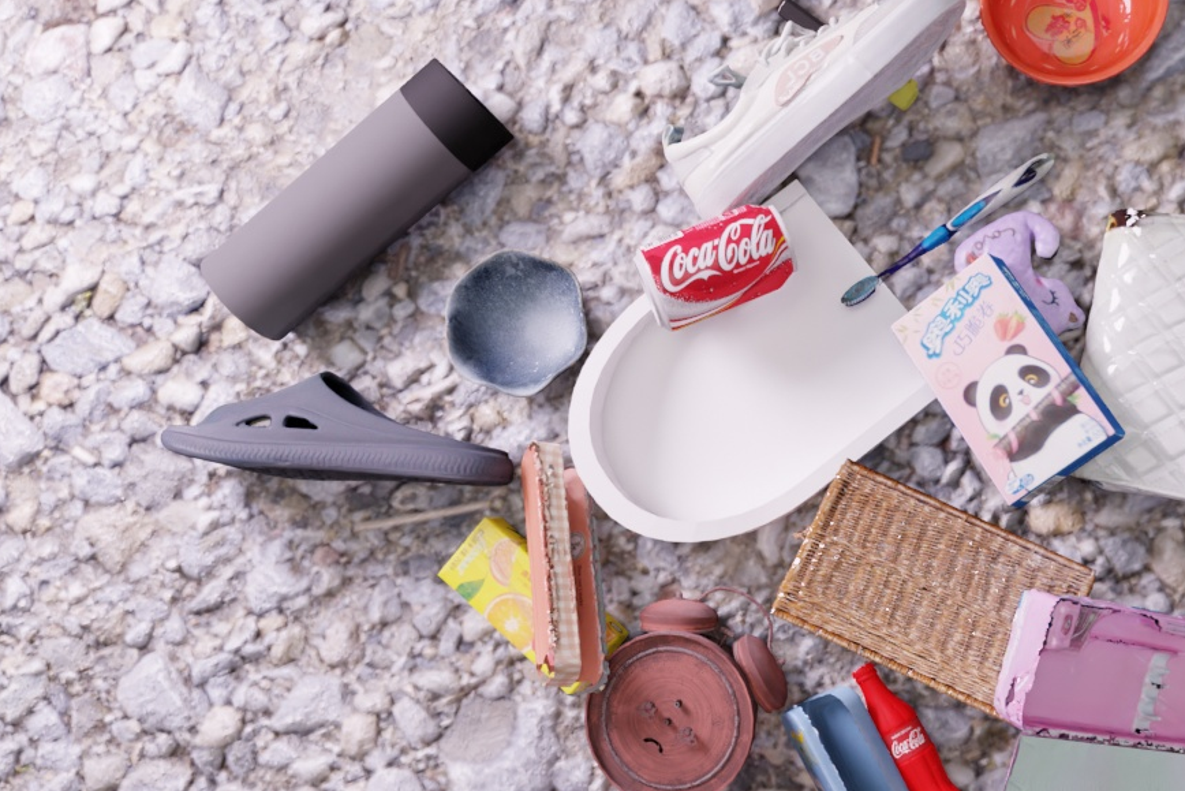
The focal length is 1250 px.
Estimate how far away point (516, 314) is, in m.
0.909
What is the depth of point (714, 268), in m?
0.851
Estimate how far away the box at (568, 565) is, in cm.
88.8
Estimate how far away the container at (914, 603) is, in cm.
84.2
